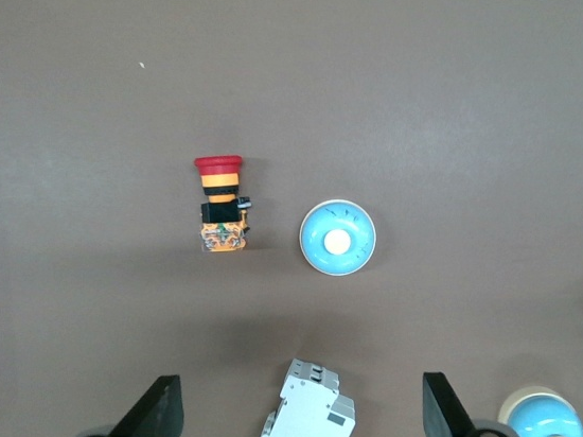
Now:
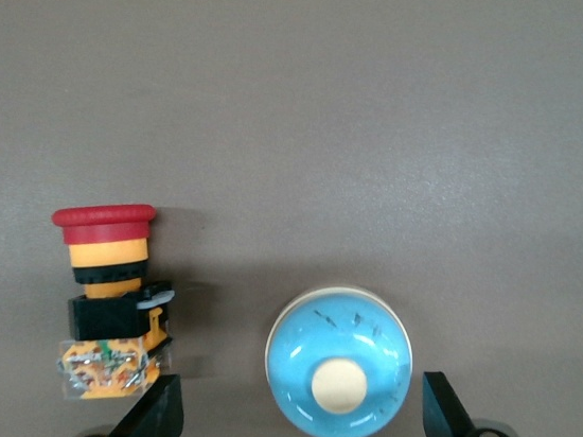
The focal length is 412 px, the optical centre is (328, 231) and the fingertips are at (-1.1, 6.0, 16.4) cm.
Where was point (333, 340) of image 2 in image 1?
[335, 222]
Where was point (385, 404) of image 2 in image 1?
[359, 253]
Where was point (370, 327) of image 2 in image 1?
[352, 216]
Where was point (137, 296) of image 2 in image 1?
[236, 202]
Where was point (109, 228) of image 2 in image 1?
[221, 167]
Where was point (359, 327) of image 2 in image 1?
[347, 216]
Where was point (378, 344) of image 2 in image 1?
[357, 224]
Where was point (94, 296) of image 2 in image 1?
[214, 201]
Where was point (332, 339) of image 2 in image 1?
[334, 221]
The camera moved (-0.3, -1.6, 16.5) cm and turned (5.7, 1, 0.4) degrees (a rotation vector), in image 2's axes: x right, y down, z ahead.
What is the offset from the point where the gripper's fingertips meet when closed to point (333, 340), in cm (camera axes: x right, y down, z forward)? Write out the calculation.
Same point in image 1: (335, 222)
Lens distortion: small
Without the rotation = (335, 222) rotated by (-5.7, -1, -0.4) degrees = (328, 263)
Shift in y = 263 - 340 = -77 px
Pixels from centre = 263 - 231 = 32 px
Depth = (focal length * move down - pixels from centre * move ahead) / shift = (412 * (-1.6) - 32 * 16.5) / (-77) = (-659.2 - 528) / (-77) = -1187.2 / (-77) = 15.4 cm
Right of the camera = (x - centre x) * depth / focal length = (333 - 328) * 15.4 / 412 = 0.2 cm
Down from the camera = (y - centre y) * depth / focal length = (340 - 231) * 15.4 / 412 = 4.1 cm
From the fingertips = (right, down, depth) - fingertips = (0.2, 4.1, 15.4) - (-1.1, 6.0, 16.4) = (1.3, -1.9, -1.0) cm
If I closed now, would that point be between the fingertips? no
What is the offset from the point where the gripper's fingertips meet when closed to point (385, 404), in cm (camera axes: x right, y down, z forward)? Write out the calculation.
Same point in image 1: (359, 253)
Lens distortion: small
Without the rotation = (359, 253) rotated by (-5.7, -1, -0.4) degrees = (352, 294)
Shift in y = 294 - 404 = -110 px
Pixels from centre = 294 - 231 = 63 px
Depth = (focal length * move down - pixels from centre * move ahead) / shift = (412 * (-1.6) - 63 * 16.5) / (-110) = (-659.2 - 1039.5) / (-110) = -1698.7 / (-110) = 15.4 cm
Right of the camera = (x - centre x) * depth / focal length = (385 - 328) * 15.4 / 412 = 2.1 cm
Down from the camera = (y - centre y) * depth / focal length = (404 - 231) * 15.4 / 412 = 6.5 cm
From the fingertips = (right, down, depth) - fingertips = (2.1, 6.5, 15.4) - (-1.1, 6.0, 16.4) = (3.2, 0.5, -1.0) cm
If I closed now, would that point be between the fingertips? maybe
